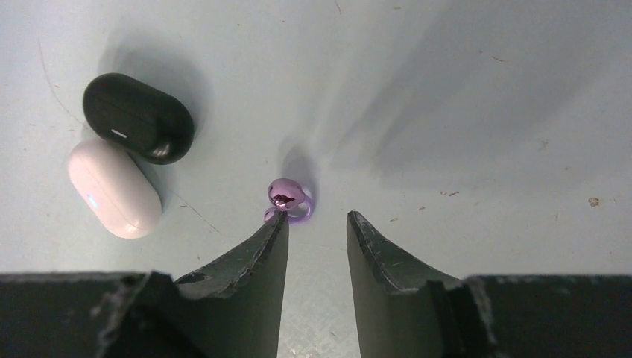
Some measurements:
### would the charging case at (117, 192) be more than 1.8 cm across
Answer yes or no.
Yes

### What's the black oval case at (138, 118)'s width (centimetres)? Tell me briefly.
Something like 3.6 cm.

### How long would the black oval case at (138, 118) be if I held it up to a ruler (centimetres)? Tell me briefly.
6.4 cm end to end.

